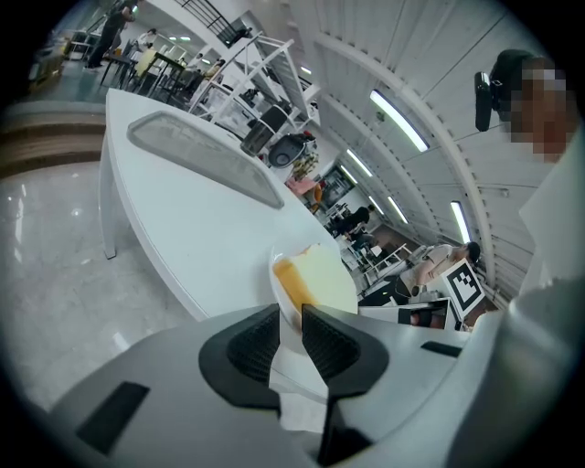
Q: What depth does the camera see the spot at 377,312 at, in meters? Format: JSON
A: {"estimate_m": 0.143}
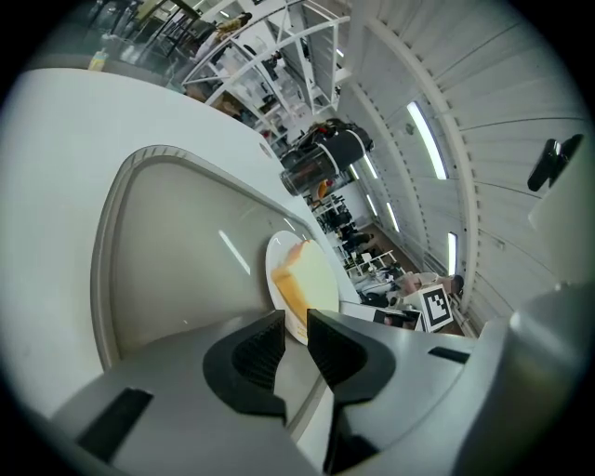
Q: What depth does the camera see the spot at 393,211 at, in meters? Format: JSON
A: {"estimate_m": 3.963}
